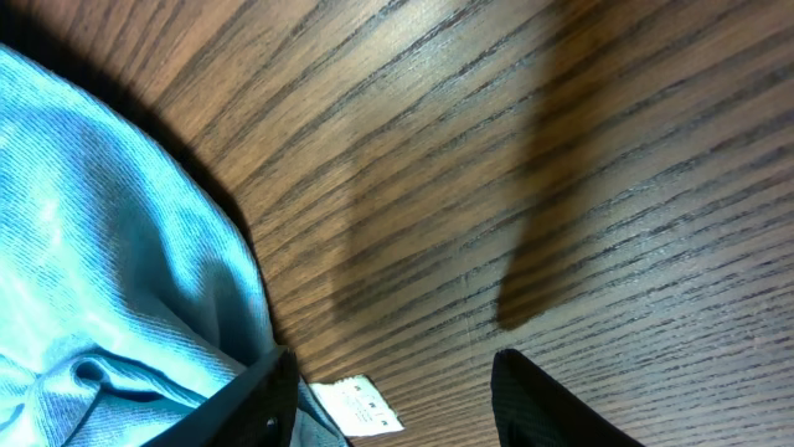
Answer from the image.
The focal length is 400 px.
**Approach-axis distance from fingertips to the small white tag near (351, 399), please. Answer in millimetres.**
25 mm along the approach axis.

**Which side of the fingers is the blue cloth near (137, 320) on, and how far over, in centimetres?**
I'd say 6.1 cm to the left.

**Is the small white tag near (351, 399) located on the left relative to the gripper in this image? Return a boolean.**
True

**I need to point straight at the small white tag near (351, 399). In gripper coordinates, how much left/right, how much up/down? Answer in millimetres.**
Go 14 mm to the left and 38 mm down.

